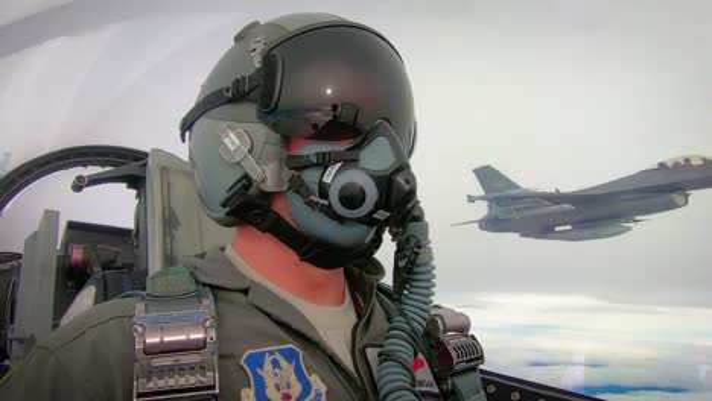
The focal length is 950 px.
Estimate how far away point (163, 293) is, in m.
1.028
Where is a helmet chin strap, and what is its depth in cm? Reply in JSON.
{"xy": [292, 236], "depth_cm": 111.9}
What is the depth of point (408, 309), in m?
1.174
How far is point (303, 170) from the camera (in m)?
1.113
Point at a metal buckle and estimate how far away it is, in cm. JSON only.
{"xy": [457, 354], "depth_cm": 116.2}
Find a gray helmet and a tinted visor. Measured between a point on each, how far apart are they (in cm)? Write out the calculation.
Gray helmet: pixel (291, 102), depth ≈ 111.2 cm
Tinted visor: pixel (335, 85), depth ≈ 111.6 cm
Difference across the image ≈ 5.5 cm
Depth difference = 111.6 - 111.2 = 0.4 cm
Distance = √(difference across the image² + depth difference²) = √(5.5² + 0.4²) = 5.5 cm
